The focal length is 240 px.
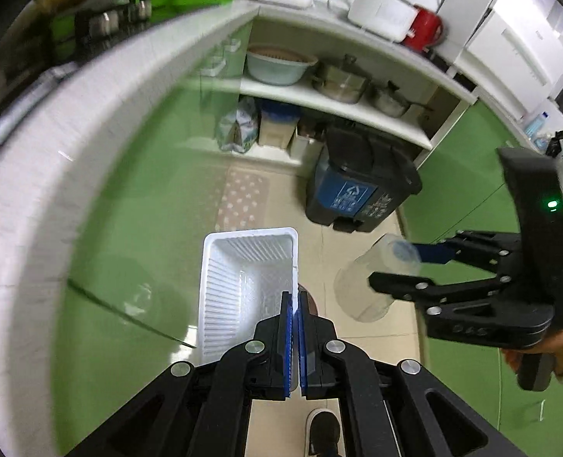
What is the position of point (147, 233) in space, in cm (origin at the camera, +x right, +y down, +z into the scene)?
(-14.1, 0.4, 22.2)

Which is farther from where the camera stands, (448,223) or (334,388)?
(448,223)

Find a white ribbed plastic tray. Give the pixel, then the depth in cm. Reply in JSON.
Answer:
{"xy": [245, 284], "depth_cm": 15.3}

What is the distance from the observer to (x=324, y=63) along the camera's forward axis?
81.0 centimetres

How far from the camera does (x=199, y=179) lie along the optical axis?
469 millimetres

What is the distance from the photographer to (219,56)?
30.8 centimetres

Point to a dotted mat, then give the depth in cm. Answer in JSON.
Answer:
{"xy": [241, 196], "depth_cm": 105.8}

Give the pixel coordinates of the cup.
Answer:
(357, 287)

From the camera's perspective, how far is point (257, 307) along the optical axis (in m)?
0.14

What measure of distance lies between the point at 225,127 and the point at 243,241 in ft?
2.15

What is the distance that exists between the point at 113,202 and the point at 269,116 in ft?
3.10

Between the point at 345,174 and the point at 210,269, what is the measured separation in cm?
71.7

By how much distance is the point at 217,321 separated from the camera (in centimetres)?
12.5

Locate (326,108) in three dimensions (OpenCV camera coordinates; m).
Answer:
(0.174, -0.482, 0.857)

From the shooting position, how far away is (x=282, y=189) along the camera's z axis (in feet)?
3.72

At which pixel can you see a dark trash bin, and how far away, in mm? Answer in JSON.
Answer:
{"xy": [359, 181], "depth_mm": 791}

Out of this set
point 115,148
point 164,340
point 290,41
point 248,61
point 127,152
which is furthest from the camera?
point 290,41

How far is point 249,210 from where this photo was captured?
1030 mm

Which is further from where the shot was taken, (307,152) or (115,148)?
(307,152)

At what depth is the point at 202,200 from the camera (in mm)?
549

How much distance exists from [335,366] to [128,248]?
18.9 centimetres
